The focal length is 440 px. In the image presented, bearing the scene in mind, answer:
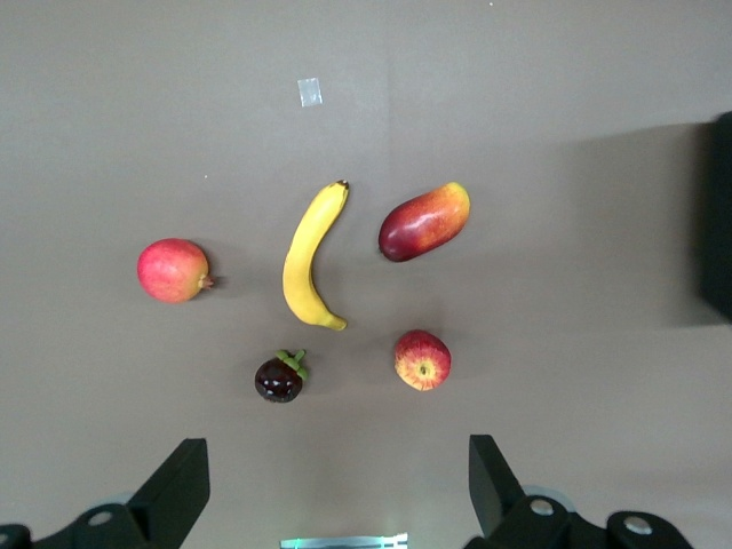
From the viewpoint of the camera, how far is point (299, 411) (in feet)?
2.047

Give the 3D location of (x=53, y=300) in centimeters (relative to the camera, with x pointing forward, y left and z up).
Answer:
(57.8, 41.6, -2.7)

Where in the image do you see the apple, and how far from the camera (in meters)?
[422,359], 0.540 meters

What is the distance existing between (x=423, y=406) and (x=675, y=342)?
35.7cm

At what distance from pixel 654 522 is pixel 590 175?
1.744 ft

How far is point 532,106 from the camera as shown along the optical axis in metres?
0.527

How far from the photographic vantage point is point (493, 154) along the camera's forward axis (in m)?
0.540

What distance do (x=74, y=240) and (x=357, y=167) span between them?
37.1 centimetres

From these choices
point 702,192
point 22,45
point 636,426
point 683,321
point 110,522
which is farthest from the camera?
point 636,426

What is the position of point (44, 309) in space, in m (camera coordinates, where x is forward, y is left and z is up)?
(0.581, 0.431, -0.040)

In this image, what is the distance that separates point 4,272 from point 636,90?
0.821m

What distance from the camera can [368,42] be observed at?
1.663 ft

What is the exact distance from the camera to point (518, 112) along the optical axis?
52.8cm

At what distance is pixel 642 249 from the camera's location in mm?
570

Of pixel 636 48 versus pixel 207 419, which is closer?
pixel 636 48

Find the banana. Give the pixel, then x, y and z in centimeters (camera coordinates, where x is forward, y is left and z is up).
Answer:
(301, 261), at (53.9, 8.3, 2.2)

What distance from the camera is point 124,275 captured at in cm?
57.1

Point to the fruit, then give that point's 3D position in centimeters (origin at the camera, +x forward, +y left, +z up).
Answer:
(278,380), at (55.6, 11.4, -12.6)

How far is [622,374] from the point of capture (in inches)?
24.22

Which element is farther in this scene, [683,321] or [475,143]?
[683,321]
